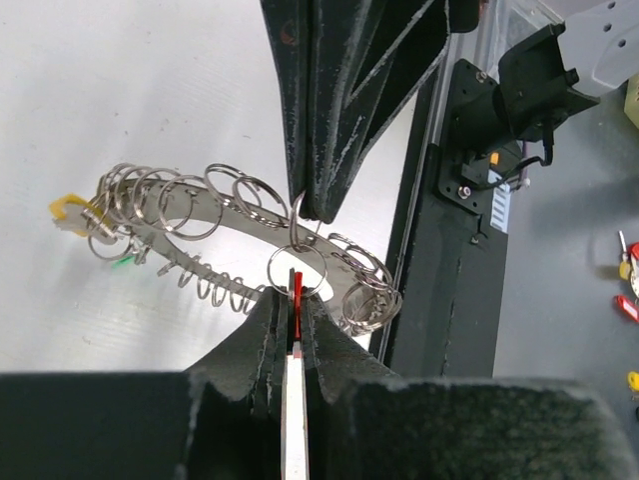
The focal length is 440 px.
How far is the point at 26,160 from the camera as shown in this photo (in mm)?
303

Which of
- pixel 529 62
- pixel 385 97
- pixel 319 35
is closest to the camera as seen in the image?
pixel 319 35

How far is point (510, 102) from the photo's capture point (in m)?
0.434

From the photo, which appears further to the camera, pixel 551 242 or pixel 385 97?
pixel 551 242

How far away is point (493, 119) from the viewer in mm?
466

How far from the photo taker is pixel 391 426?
31 mm

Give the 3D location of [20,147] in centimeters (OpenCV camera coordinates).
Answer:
(-21.7, -6.7, 30.3)

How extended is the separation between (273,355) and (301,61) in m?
0.081

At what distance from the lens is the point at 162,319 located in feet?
1.058

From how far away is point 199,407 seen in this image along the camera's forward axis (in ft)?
0.106

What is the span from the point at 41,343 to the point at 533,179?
566 mm

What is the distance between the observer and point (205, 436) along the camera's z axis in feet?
0.114

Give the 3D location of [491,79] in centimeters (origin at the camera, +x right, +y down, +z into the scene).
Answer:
(22.0, -20.5, 56.4)

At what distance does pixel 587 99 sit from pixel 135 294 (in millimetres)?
423

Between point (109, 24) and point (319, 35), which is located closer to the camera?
point (319, 35)

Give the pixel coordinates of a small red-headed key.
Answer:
[297,284]

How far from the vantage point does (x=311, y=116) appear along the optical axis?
0.126 meters

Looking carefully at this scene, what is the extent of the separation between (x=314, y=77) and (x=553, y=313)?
514 mm
